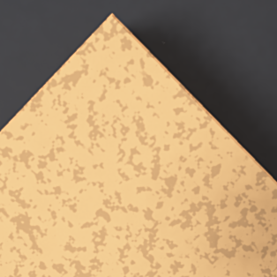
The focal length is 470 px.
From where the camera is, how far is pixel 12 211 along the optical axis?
0.511 feet

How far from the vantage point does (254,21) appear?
21.3cm

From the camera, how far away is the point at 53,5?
20.5 centimetres

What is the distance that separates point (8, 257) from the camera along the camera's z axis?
15.8 centimetres

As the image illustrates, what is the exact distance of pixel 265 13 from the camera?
21.3 centimetres

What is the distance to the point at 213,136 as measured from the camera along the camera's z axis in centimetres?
15.8

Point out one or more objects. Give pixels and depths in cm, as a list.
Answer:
- box (132, 229): 16.0 cm

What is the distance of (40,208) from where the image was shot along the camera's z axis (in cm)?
15.6
